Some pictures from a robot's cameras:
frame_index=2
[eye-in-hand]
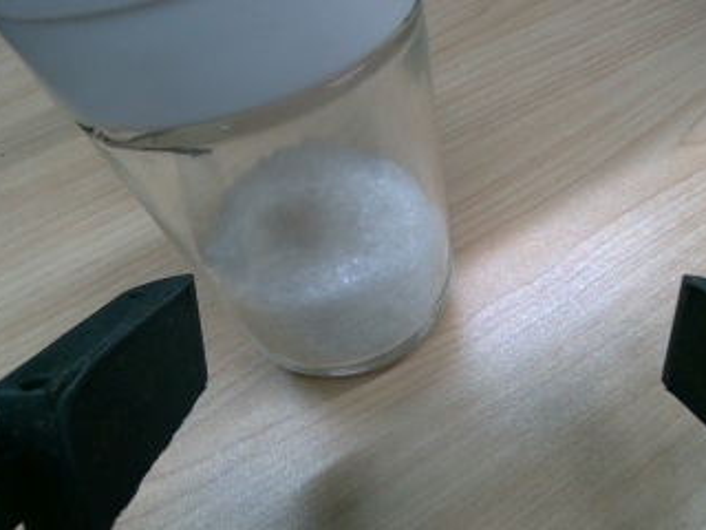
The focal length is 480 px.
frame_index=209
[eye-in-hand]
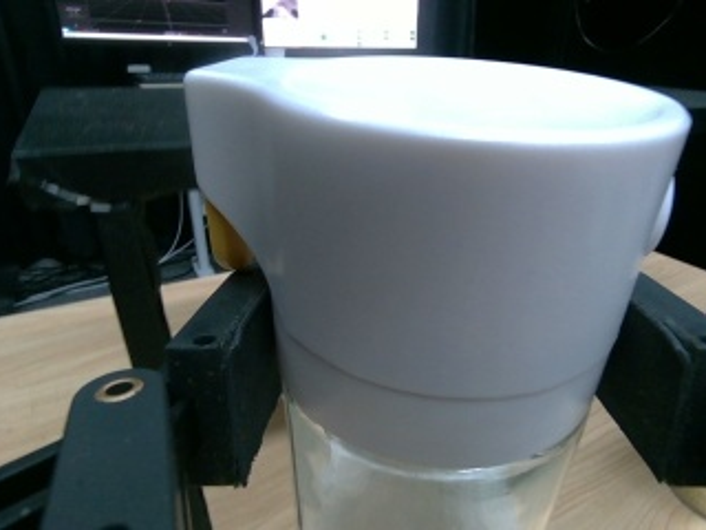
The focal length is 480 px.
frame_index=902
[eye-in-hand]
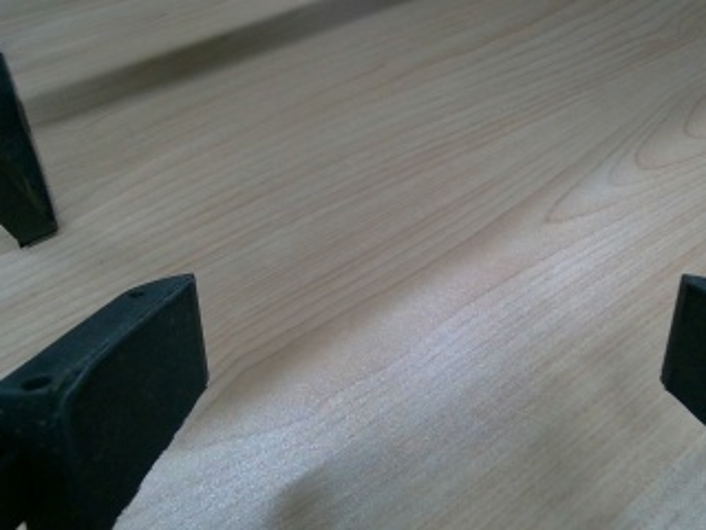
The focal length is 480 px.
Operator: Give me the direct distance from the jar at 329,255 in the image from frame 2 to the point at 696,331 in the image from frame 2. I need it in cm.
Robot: 6.4 centimeters.
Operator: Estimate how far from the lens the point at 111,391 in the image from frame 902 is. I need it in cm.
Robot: 6.5 centimeters.
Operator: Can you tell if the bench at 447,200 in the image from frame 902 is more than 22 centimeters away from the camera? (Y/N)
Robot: N.
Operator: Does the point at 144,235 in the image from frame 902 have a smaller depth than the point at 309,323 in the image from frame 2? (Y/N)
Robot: N.
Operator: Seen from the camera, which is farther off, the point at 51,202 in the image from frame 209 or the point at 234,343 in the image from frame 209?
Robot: The point at 51,202 in the image from frame 209.
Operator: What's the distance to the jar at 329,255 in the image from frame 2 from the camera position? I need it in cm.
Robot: 8.5 centimeters.
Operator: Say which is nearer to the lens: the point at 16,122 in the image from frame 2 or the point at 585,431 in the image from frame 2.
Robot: The point at 585,431 in the image from frame 2.
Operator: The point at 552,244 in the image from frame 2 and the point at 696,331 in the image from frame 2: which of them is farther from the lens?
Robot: The point at 552,244 in the image from frame 2.
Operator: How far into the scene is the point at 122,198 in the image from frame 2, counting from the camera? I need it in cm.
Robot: 20.1 centimeters.
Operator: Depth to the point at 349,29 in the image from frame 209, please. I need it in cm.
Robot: 180.8 centimeters.
